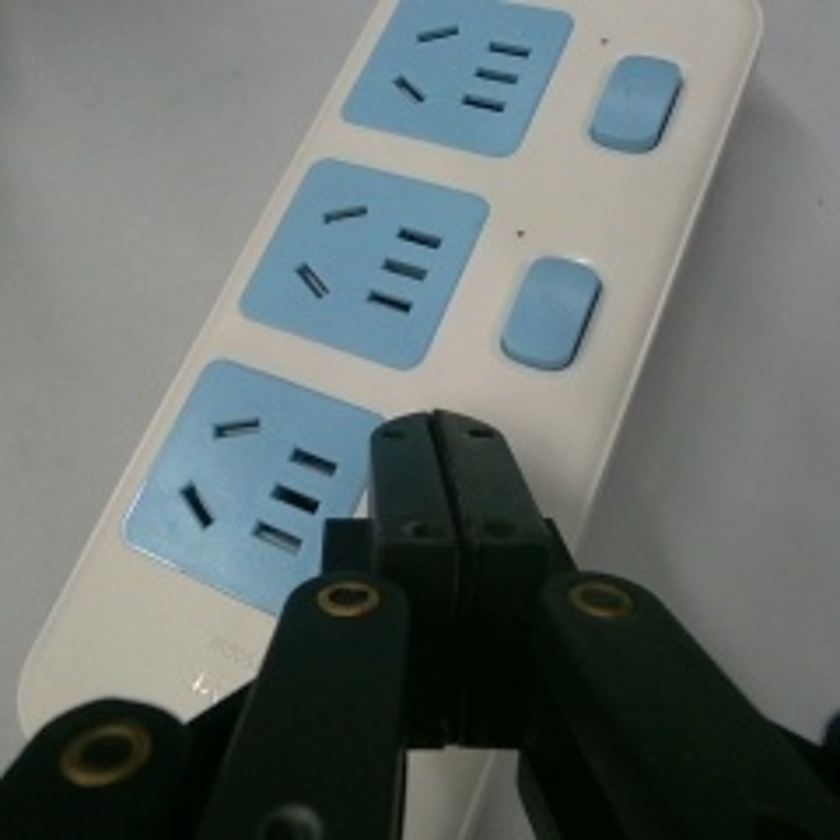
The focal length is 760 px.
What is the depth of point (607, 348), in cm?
11.5
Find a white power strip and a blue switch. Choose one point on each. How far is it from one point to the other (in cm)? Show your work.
White power strip: pixel (453, 271), depth ≈ 12.4 cm
Blue switch: pixel (635, 110), depth ≈ 12.7 cm
Difference across the image ≈ 4.1 cm
Depth difference = 12.7 - 12.4 = 0.3 cm
Total distance = √(difference across the image² + depth difference²) = √(4.1² + 0.3²) = 4.1 cm
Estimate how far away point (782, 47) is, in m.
0.161
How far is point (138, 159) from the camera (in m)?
0.188
